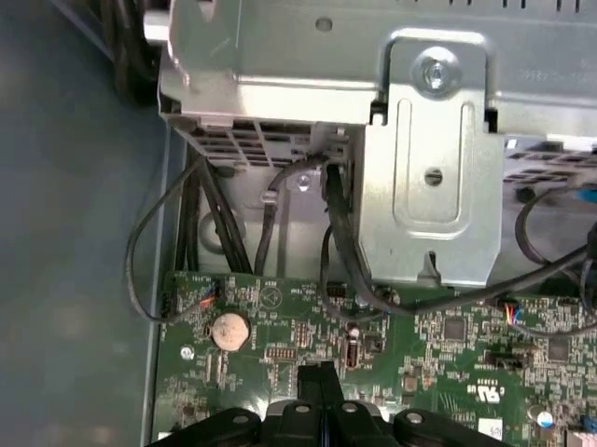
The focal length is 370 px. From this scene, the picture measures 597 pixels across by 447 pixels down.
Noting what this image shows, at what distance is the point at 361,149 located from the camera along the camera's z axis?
131 millimetres

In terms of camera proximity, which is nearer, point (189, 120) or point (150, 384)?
point (189, 120)

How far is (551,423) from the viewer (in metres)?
0.192

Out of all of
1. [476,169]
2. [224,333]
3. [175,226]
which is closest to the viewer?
[476,169]

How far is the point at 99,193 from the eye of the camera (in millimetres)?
140

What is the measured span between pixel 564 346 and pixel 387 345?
3.86 inches

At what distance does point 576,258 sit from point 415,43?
14.0 centimetres

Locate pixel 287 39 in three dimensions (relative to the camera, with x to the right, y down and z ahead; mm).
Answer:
(-3, -66, 128)

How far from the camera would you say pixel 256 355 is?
0.204 metres

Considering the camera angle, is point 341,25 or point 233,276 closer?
point 341,25

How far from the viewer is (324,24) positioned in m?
0.128

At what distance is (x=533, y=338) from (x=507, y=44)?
157mm

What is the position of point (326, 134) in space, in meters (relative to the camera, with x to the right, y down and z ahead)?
(0.011, -0.036, 0.144)

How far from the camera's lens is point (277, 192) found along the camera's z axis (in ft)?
0.718

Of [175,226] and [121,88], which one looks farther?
[175,226]

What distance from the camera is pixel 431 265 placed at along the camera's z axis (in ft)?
0.412

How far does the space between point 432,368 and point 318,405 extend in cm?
11.7

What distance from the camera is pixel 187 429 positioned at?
9.2 cm

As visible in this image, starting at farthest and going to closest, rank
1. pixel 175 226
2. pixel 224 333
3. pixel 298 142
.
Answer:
pixel 175 226 > pixel 224 333 > pixel 298 142

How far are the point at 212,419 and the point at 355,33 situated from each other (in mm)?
130

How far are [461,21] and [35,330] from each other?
0.171 metres

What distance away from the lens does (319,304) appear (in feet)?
0.672

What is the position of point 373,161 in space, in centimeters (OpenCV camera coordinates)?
(2.6, -2.2, 12.6)
